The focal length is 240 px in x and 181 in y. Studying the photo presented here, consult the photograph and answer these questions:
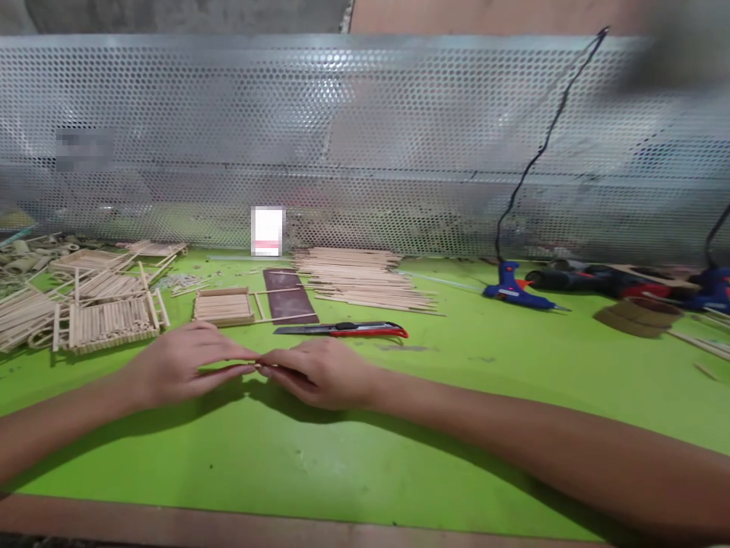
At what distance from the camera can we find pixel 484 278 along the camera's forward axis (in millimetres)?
724

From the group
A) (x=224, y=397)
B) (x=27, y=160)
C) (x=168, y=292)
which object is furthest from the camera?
(x=27, y=160)

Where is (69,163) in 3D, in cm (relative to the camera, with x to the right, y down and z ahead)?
(-126.3, -66.8, 67.5)

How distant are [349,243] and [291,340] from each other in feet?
1.62

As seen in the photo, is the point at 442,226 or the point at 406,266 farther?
the point at 442,226

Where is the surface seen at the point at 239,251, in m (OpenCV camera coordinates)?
(-0.327, -0.082, 0.584)

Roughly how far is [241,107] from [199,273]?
0.90m

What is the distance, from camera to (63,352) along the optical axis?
0.20 m

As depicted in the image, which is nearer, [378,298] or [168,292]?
[168,292]

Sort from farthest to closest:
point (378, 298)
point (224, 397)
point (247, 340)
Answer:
point (378, 298)
point (247, 340)
point (224, 397)

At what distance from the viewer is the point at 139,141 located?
28.75 inches

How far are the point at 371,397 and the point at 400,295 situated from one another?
0.30m

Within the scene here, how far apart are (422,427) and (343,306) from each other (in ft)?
0.79

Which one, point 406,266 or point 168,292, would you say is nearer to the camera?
point 168,292

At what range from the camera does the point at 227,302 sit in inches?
14.69

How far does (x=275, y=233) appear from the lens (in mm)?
547

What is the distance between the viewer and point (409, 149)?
782 millimetres

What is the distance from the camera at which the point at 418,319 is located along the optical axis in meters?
0.48

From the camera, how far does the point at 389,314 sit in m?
0.47

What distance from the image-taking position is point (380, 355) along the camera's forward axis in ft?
1.19

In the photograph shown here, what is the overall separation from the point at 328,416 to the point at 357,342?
14.2 cm

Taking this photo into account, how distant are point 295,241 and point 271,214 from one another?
0.20 meters

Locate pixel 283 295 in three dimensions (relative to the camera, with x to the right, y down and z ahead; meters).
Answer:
(-0.151, 0.054, 0.443)
